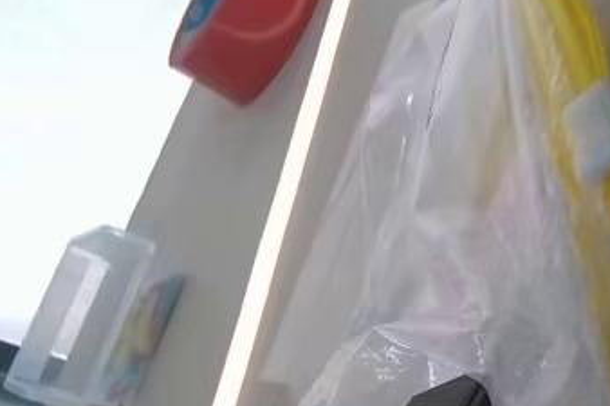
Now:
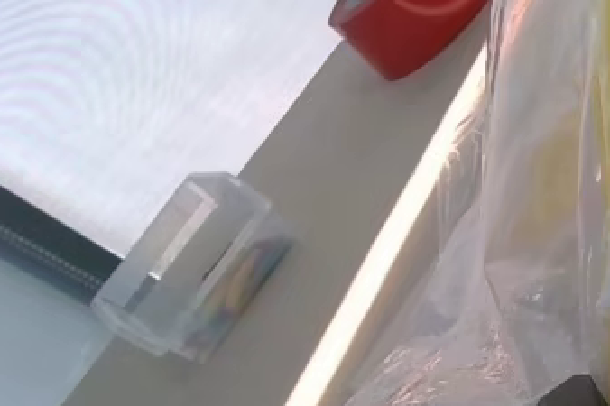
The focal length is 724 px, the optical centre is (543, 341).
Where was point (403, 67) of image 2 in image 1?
[251, 91]
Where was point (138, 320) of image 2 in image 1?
[54, 388]
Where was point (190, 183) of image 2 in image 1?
[73, 247]
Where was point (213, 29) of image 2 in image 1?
[62, 97]
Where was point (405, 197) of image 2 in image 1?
[276, 207]
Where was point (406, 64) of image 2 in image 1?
[253, 87]
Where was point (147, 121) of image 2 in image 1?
[17, 203]
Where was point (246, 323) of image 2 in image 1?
[160, 362]
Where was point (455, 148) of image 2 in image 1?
[309, 152]
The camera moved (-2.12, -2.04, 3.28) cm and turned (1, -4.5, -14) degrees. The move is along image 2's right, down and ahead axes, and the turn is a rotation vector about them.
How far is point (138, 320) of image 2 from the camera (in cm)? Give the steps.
Match in image 1: (54, 388)
Lens distortion: too large to triangulate
Depth ≈ 43.3 cm
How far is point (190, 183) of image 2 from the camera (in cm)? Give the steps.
Match in image 1: (73, 247)
Lens distortion: too large to triangulate
Depth ≈ 44.8 cm
